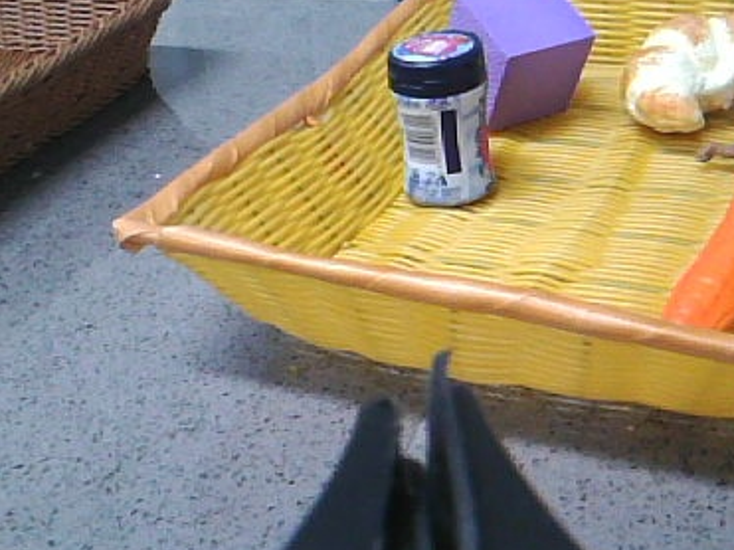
Depth of the point at (554, 72) from the viewer?

535 mm

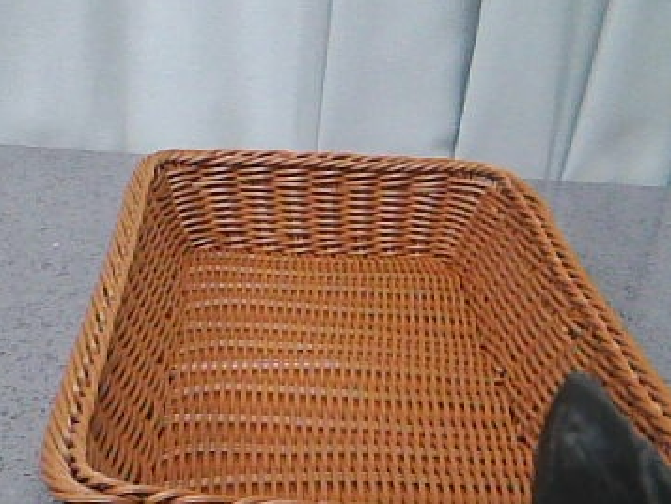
Depth of the point at (81, 126) from the viewer?

758 mm

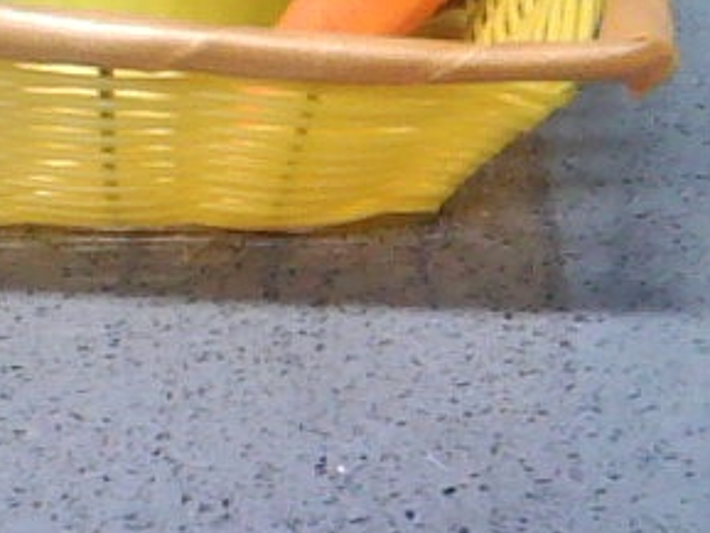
Depth of the point at (379, 217) from the viewer?

309 mm

